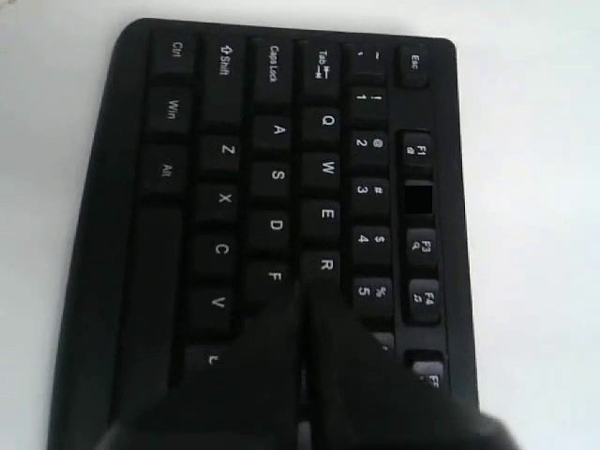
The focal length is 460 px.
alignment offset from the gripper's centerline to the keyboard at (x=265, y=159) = 1.4 cm to the left, 2.9 cm up
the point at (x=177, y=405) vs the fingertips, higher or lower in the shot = lower
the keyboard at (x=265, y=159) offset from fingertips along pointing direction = 6.9 cm
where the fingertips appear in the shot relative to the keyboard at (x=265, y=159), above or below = below
